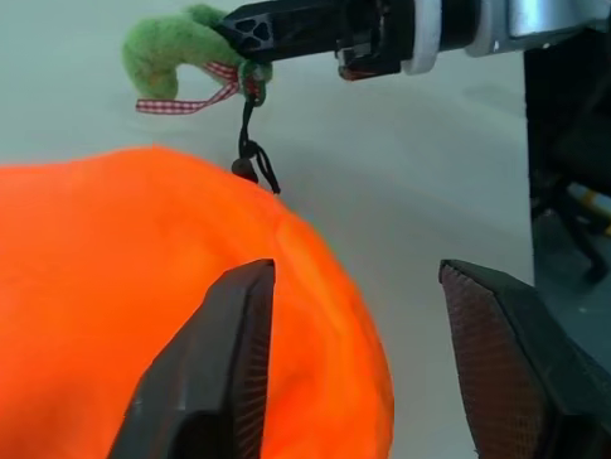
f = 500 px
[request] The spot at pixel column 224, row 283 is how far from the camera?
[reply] 8.8 cm
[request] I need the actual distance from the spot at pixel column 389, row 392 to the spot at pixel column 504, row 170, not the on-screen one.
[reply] 26.4 cm
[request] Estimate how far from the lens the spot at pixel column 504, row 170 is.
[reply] 35.3 cm
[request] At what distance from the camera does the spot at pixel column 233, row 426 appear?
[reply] 6.3 cm
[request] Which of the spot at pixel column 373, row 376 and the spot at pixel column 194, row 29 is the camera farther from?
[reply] The spot at pixel column 194, row 29
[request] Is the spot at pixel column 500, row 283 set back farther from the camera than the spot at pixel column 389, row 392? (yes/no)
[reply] No
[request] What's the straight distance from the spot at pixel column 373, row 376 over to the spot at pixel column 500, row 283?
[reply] 6.0 cm
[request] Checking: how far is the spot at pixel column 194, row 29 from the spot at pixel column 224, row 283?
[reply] 17.1 cm
